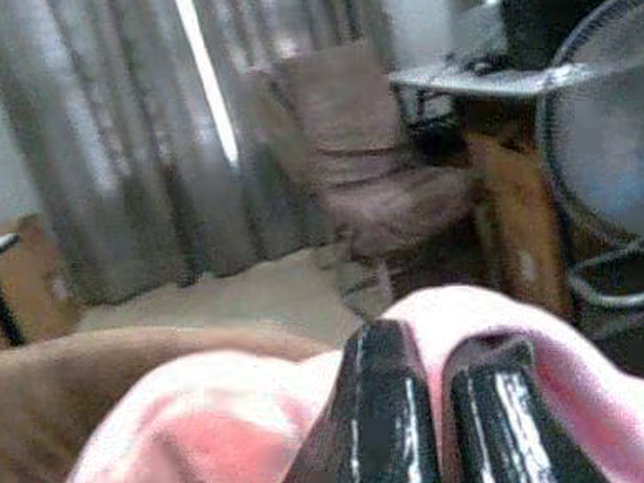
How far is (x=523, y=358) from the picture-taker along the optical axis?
0.279 ft

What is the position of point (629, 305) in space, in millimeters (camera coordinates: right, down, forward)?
(522, 108, 1109)

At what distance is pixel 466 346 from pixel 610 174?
1.143 m

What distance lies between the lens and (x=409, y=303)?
109mm

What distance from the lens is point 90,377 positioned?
2.110 feet

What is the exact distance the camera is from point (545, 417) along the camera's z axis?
70 mm

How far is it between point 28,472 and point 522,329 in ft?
1.950

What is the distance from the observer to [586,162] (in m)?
1.133

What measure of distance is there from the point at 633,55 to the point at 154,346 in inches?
35.98

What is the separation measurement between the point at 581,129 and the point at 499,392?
1.154 meters

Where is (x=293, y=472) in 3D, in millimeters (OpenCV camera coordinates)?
(-3, 25, 71)

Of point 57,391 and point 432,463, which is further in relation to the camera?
point 57,391

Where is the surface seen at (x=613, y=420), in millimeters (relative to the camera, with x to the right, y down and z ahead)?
(47, 29, 104)

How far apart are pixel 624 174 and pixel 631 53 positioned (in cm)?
20.0

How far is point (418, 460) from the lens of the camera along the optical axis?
2.51 inches

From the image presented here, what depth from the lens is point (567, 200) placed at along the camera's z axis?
116.8 cm

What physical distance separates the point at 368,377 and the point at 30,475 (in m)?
0.604

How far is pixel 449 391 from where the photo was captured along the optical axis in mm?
79

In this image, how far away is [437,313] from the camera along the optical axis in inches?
4.02
